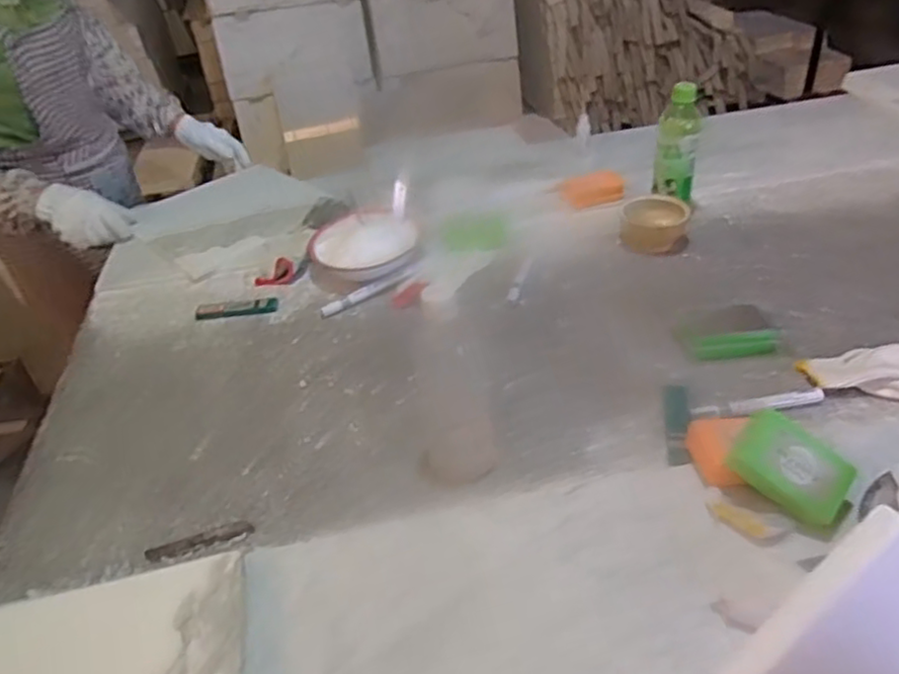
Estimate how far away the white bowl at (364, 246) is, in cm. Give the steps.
Endpoints: (317, 263), (413, 221)
Real size ≈ 15.8 cm
Size in the image = √((413 - 317)² + (263 - 221)²) = 105 px
Focal length ≈ 680 px
Depth = focal length × real size / size in the image = 680 × 15.8 / 105 = 102.3 cm
